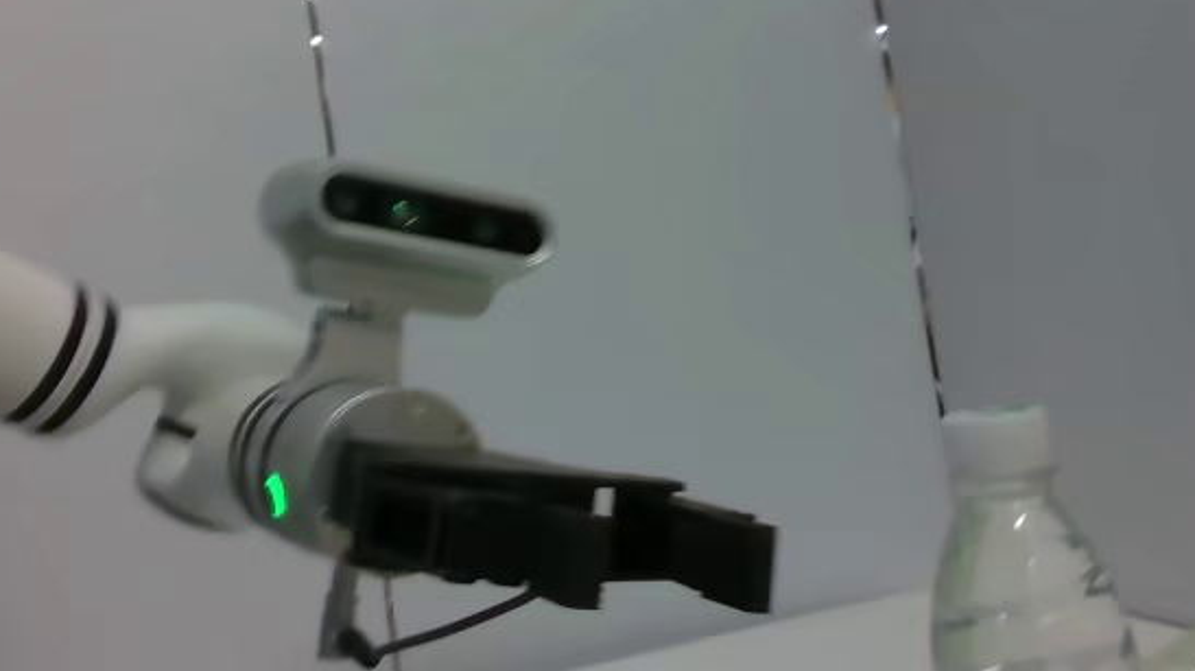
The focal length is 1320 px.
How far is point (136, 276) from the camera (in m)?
0.803
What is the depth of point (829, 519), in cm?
93.1
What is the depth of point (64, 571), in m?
0.775
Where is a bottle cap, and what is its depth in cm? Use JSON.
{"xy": [990, 444], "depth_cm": 39.4}
